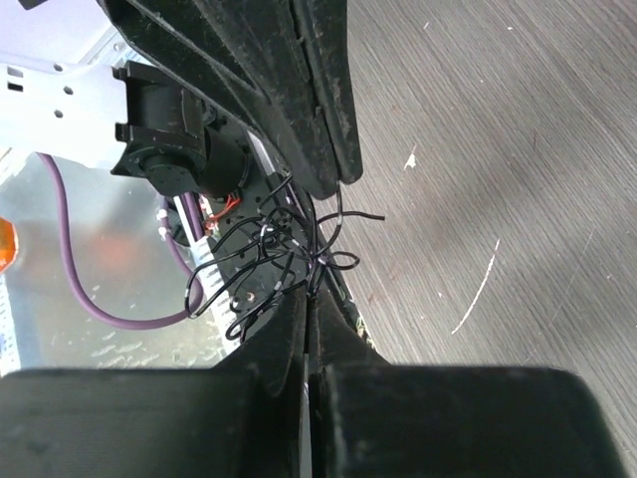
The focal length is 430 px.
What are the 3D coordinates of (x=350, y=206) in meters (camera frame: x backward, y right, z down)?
(-0.385, 0.029, -0.029)

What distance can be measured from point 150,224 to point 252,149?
162 mm

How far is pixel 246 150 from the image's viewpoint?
43.0 cm

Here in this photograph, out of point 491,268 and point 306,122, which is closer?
point 306,122

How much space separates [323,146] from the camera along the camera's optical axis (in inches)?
4.55

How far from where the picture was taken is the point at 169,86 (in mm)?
336

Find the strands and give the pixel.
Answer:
(262,254)

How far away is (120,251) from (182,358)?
16.2 centimetres

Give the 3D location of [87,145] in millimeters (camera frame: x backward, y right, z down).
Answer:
(-301, -163, -66)

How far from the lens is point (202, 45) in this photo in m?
0.106

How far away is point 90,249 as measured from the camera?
54.5cm

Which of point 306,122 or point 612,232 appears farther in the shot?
point 612,232

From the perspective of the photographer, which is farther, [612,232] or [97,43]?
[97,43]

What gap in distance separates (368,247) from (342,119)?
0.265m

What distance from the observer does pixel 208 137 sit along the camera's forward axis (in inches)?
15.26

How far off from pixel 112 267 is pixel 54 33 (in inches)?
12.63

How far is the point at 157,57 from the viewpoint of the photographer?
0.123m

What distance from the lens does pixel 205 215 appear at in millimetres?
465
